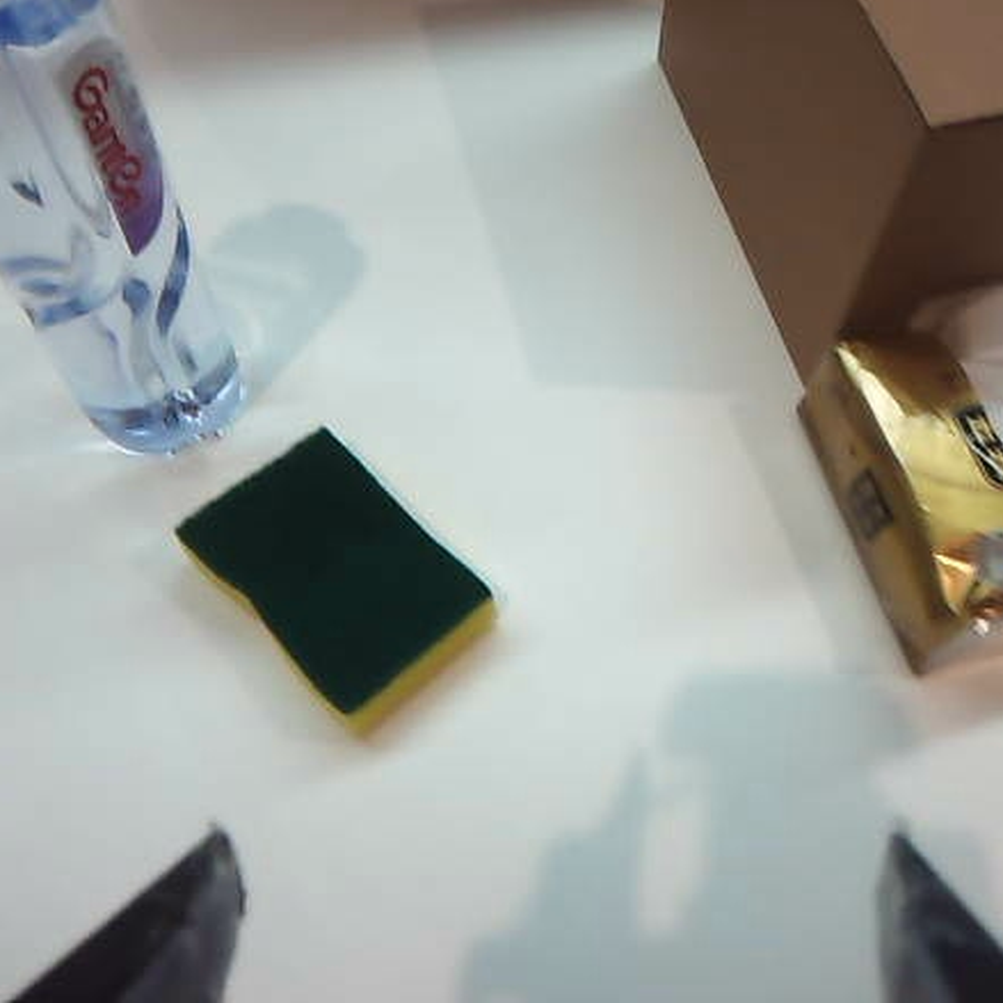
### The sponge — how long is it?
10.4 cm.

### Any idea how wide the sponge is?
6.6 cm.

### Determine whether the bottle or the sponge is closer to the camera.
The bottle.

